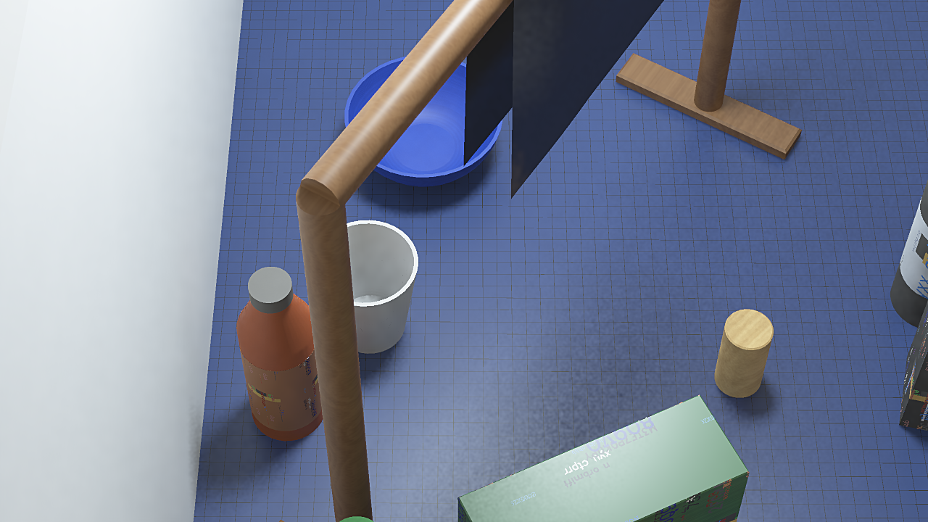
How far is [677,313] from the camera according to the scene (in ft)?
4.73

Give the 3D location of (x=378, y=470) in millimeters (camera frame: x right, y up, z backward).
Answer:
(-63, -154, -1361)

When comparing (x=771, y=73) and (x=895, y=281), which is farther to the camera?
(x=771, y=73)

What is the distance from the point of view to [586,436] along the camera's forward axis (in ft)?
4.52

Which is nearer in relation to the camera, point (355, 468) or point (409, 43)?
point (355, 468)

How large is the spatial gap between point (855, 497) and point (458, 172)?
39.7 centimetres

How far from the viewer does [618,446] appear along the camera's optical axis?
110.6 cm

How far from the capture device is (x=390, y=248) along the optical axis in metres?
1.40

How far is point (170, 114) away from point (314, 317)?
0.950 feet

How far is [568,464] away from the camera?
1.10 meters

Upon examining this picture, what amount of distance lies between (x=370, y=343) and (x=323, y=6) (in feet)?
1.21

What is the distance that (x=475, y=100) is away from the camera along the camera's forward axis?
43.44 inches

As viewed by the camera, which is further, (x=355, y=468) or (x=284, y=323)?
(x=284, y=323)

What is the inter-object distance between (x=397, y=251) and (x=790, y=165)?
35.2cm

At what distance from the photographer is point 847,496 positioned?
1349 millimetres

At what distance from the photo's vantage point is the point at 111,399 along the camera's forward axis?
1.03m

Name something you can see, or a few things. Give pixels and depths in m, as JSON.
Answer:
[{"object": "cylinder", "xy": [743, 353], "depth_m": 1.345}]

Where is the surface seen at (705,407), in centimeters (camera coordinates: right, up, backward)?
(14.7, -8.9, -112.2)
